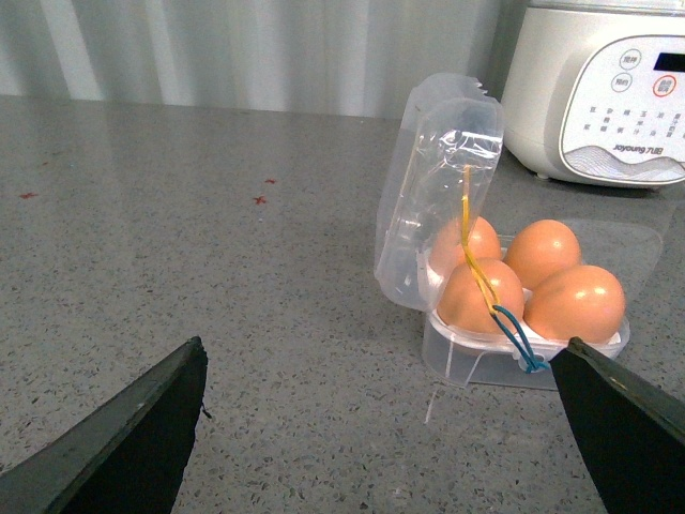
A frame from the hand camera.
Estimate the distance between the camera and the spot at (108, 261). Tell me briefly. Depth: 0.305 metres.
Relative to the camera, is the spot at (287, 145) nearer than the spot at (158, 320)? (Y/N) N
What's the range from the camera to the spot at (478, 399)? Tell me briefly. Somewhere near 0.216 metres.
When you look at this photo, can you tell me which of the two, the spot at (356, 172) or the spot at (57, 300), is positioned farther away from the camera that took it? Tell me briefly. Looks like the spot at (356, 172).
